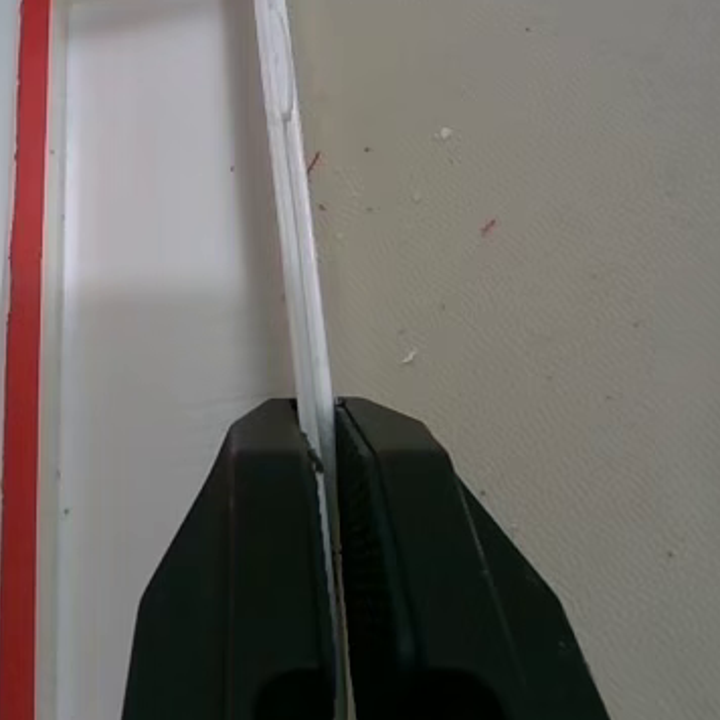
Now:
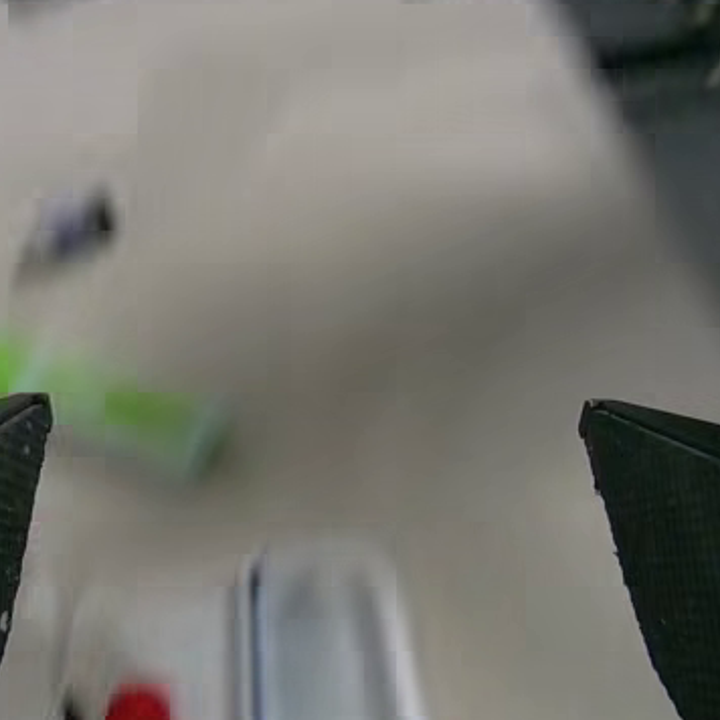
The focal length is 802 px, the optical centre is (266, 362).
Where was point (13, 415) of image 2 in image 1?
on the gripper
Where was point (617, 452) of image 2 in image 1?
on the gripper
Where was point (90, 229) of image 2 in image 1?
out of view
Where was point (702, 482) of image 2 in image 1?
on the gripper
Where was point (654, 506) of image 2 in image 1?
on the gripper
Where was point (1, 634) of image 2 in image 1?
on the gripper
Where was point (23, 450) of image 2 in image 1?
on the gripper
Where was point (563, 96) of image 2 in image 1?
out of view
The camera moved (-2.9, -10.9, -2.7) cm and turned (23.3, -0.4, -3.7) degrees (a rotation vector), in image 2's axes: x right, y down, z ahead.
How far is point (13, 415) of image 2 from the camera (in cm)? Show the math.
Same point in image 1: it moves with the camera, so can't triangulate
Estimated depth ≈ 9.2 cm
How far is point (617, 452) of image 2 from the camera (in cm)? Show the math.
Same point in image 1: it moves with the camera, so can't triangulate
Estimated depth ≈ 9.6 cm
